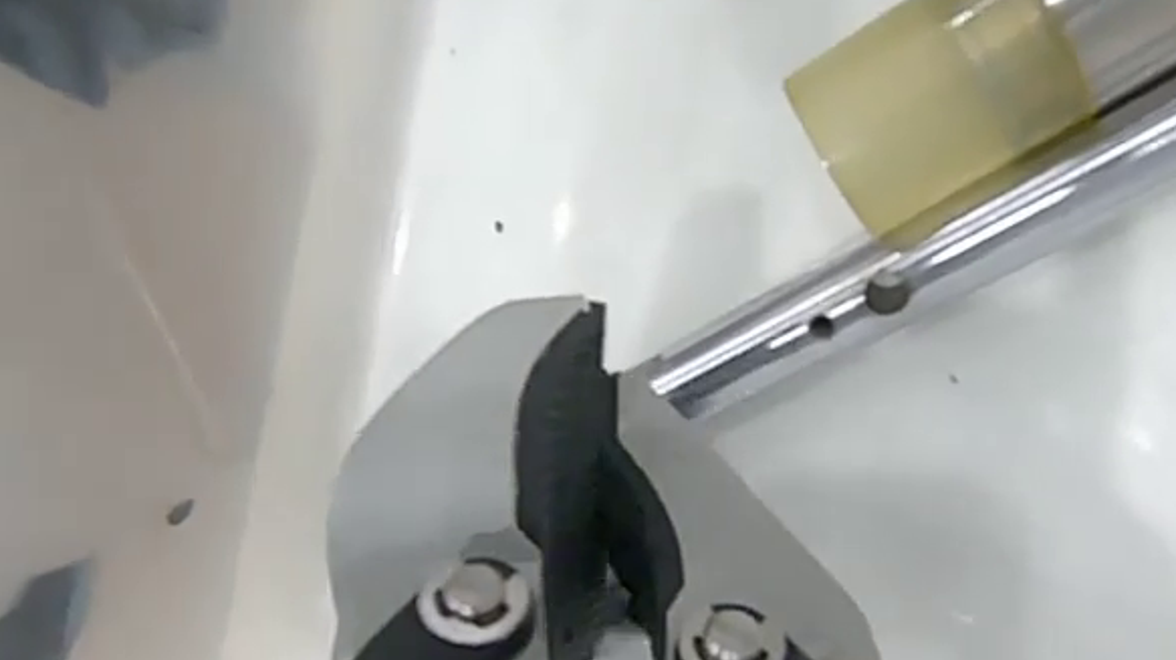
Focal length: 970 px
Tell me how wide the yellowish cylinder is. -> about 3.2 centimeters
